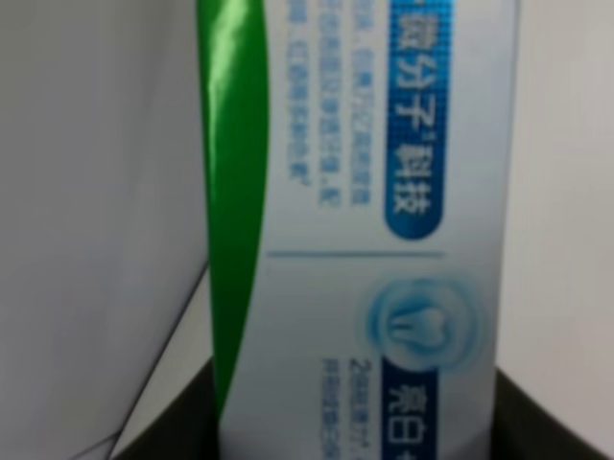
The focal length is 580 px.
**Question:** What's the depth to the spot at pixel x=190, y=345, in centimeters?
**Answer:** Somewhere near 33.6 centimeters.

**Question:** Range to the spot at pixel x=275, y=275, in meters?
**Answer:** Roughly 0.068 meters from the viewpoint.

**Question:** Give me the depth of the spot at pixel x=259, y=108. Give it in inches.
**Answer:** Somewhere near 2.5 inches.

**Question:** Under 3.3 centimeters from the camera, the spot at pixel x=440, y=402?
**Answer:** No

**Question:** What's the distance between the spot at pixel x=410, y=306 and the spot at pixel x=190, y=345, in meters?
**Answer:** Roughly 0.285 meters.

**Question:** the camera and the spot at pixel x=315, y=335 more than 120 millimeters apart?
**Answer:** No

